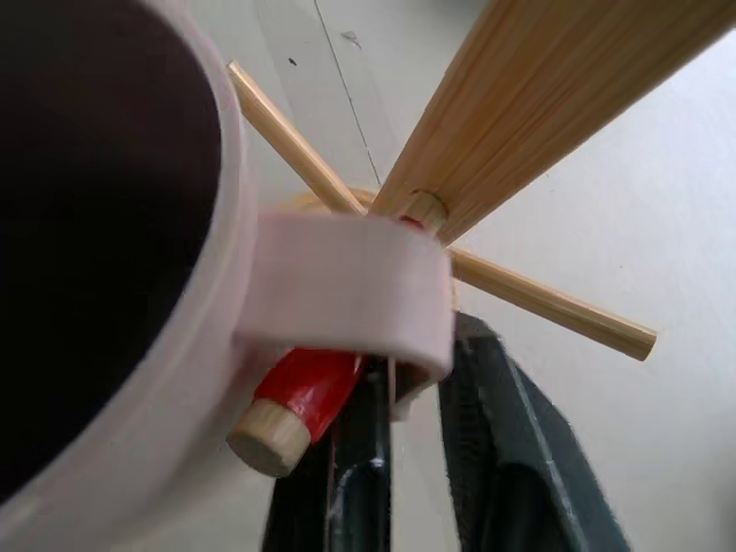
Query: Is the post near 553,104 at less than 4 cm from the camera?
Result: Nope
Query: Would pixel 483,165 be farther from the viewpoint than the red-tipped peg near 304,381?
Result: Yep
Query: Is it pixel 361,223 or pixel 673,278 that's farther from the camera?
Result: Pixel 673,278
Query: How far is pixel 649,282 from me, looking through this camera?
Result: 29.4 cm
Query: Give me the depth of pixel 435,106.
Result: 8.0 cm
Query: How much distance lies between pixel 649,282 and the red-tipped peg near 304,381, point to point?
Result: 30.4 cm
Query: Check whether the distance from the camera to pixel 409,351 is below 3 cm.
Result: Nope
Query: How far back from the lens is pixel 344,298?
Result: 6.1 cm
